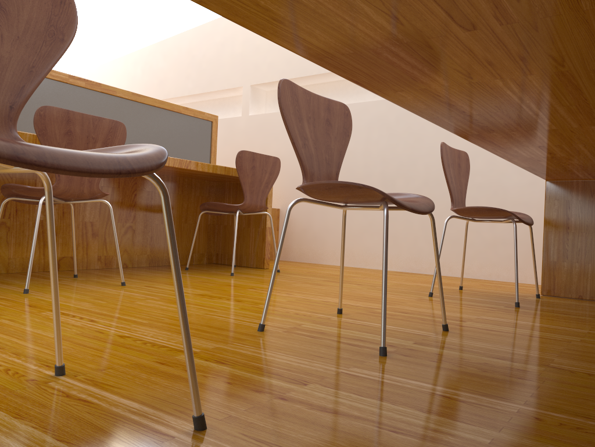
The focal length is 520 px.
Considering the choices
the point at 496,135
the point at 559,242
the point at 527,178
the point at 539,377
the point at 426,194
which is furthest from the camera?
the point at 426,194

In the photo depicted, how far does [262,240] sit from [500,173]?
60.5 inches

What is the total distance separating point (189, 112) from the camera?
337cm

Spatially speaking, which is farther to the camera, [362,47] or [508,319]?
[508,319]

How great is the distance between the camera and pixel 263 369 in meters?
1.01

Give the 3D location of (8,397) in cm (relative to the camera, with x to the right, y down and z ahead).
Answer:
(-45, 27, 80)

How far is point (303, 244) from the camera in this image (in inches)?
159

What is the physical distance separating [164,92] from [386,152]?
253 cm

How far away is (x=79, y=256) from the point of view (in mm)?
2732

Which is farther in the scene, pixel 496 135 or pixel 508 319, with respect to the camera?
pixel 508 319

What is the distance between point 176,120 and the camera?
10.8 feet

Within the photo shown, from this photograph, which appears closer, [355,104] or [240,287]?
[240,287]

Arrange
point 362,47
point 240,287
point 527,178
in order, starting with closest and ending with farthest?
point 362,47
point 240,287
point 527,178

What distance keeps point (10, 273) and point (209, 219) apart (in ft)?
4.34

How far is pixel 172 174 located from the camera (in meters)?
3.07

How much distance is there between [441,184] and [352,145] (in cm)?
75

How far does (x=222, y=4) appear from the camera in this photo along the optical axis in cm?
65

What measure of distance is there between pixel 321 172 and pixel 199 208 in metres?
2.02

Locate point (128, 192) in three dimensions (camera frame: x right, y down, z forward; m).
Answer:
(-0.97, -0.18, 2.97)

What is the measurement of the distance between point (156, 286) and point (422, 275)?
1805 millimetres

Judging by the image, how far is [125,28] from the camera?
5.67 m

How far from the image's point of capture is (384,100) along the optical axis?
3664mm

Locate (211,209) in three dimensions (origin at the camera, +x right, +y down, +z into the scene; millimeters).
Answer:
(-502, -83, 3019)
